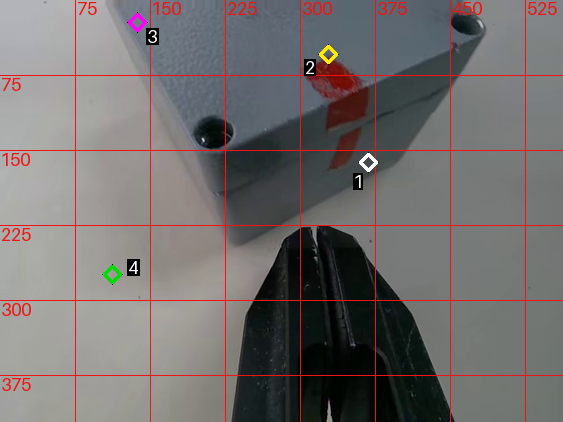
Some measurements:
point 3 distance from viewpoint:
3 in
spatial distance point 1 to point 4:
4 in
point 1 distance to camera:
4 in
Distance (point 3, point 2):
2 in
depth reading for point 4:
4 in
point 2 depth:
3 in
